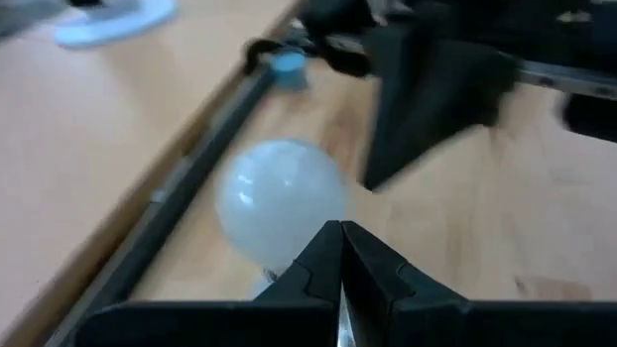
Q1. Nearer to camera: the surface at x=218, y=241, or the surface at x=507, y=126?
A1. the surface at x=218, y=241

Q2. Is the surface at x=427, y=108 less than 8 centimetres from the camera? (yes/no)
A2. no

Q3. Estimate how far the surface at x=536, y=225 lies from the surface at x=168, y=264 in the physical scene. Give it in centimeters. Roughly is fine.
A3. roughly 31 centimetres

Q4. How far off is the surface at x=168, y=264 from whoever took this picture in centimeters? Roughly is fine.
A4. roughly 28 centimetres

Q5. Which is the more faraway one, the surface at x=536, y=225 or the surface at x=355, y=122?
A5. the surface at x=355, y=122

